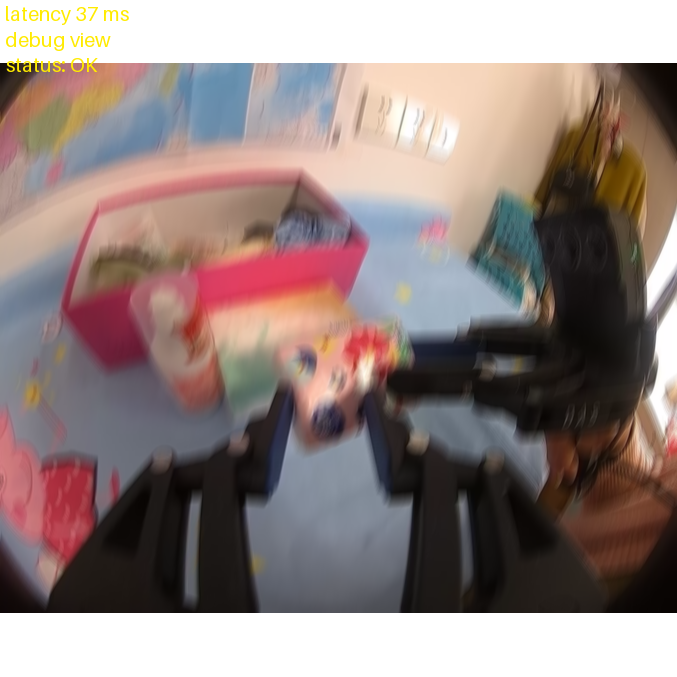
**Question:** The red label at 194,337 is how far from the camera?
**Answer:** Roughly 135 mm

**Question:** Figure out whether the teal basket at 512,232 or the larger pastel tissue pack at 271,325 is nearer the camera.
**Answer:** The larger pastel tissue pack

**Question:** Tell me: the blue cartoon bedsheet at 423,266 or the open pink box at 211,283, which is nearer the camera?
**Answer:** The open pink box

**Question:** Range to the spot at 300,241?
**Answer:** Roughly 244 mm

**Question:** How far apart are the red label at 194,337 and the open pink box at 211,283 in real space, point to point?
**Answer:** Roughly 63 mm

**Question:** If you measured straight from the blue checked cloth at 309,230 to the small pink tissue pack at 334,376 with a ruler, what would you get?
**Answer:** Roughly 190 mm

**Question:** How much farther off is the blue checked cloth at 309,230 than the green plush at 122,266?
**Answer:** Roughly 81 mm

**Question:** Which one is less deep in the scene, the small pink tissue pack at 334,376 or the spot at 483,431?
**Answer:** The small pink tissue pack at 334,376

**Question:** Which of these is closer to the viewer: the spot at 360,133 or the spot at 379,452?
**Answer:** The spot at 379,452

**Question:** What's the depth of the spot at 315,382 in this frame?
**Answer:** Roughly 118 mm

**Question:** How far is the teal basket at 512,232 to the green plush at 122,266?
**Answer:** Roughly 925 mm

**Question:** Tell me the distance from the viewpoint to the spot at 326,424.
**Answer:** Roughly 114 mm

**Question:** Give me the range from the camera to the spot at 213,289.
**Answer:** Roughly 189 mm

